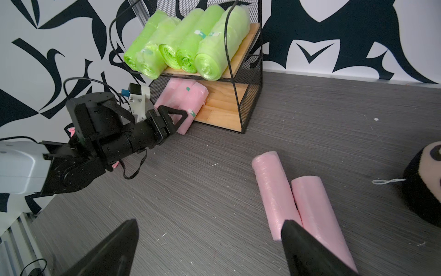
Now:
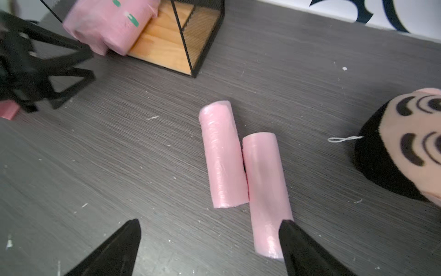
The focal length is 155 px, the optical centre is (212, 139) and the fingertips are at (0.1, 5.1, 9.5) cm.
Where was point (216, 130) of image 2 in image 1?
[268, 175]
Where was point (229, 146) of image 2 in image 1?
[281, 187]
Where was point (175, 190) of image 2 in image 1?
[236, 225]
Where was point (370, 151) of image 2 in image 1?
[416, 192]
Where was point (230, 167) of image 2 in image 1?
[283, 205]
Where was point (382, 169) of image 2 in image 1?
[435, 210]
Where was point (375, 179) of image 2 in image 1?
[433, 220]
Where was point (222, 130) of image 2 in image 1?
[273, 174]
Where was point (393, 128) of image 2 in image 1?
[431, 172]
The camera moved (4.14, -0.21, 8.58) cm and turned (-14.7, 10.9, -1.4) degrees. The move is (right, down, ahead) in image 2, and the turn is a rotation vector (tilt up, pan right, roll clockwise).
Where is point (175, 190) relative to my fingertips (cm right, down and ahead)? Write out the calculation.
Same point in image 1: (236, 225)
Lens distortion: small
With the camera's turn undone = (236, 225) rotated by (14.7, -10.9, 1.4) degrees = (204, 178)
Shift in x = 204 − 175 = 29 px
Pixels from centre = 204 − 212 = -8 px
Depth = (focal length × move right − pixels from centre × move ahead) / shift = (155 × 4.14 − (-8) × 8.58) / 29 = (641.7 − (-68.64)) / 29 = 710.34 / 29 = 24.5 cm
Right of the camera ≈ -5.8 cm
Down from the camera ≈ 7.6 cm
Offset = (right, down, depth) − fingertips = (-5.8, 7.6, 24.5) − (0.1, 5.1, 9.5) = (-5.9, 2.5, 15.0) cm
Between the fingers? no
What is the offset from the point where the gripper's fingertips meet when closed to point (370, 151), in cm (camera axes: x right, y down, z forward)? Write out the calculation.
Same point in image 1: (416, 192)
Lens distortion: small
With the camera's turn undone = (416, 192) rotated by (14.7, -10.9, 1.4) degrees = (344, 148)
Shift in x = 344 − 370 = -26 px
Pixels from centre = 344 − 212 = 132 px
Depth = (focal length × move right − pixels from centre × move ahead) / shift = (155 × 4.14 − 132 × 8.58) / (-26) = (641.7 − 1132.56) / (-26) = -490.86 / (-26) = 18.9 cm
Right of the camera = (x − centre x) × depth / focal length = (370 − 212) × 18.9 / 155 = 19.3 cm
Down from the camera = (y − centre y) × depth / focal length = (151 − 139) × 18.9 / 155 = 1.5 cm
Offset = (right, down, depth) − fingertips = (19.3, 1.5, 18.9) − (0.1, 5.1, 9.5) = (19.2, -3.6, 9.4) cm
Between the fingers? no
